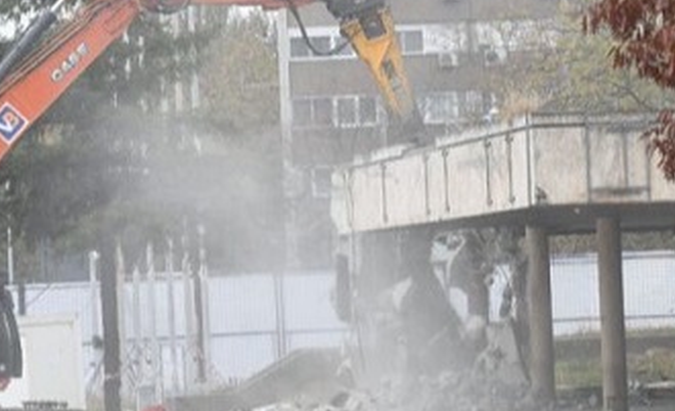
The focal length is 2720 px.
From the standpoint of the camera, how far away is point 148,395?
63711mm

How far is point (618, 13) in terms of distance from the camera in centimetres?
2256

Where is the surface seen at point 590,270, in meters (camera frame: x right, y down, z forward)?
(7.35, 1.91, 79.54)

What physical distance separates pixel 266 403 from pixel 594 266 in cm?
1919

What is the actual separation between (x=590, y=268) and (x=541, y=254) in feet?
95.7

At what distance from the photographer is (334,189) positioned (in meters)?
56.1

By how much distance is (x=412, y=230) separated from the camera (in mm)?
51913

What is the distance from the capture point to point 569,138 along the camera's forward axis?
3931 centimetres

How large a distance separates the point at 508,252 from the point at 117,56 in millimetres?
9009

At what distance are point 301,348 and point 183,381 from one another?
7.09 meters

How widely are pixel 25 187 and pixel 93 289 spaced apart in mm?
14976

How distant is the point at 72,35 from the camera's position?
46727 millimetres

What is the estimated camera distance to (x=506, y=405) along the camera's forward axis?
49.0 m

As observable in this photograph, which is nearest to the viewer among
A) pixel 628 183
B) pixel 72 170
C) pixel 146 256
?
pixel 628 183

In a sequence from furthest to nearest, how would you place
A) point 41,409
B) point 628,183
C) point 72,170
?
point 72,170 → point 41,409 → point 628,183

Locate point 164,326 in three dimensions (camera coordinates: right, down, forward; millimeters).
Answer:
(-4925, 3438, 77514)

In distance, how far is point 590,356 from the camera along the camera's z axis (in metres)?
67.8

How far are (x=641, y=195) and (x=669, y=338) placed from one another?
29929mm

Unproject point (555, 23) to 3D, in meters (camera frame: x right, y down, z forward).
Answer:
(5.86, -4.90, 73.73)

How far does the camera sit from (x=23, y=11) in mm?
55737

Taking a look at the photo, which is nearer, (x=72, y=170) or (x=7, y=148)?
(x=7, y=148)

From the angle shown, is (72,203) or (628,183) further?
(72,203)
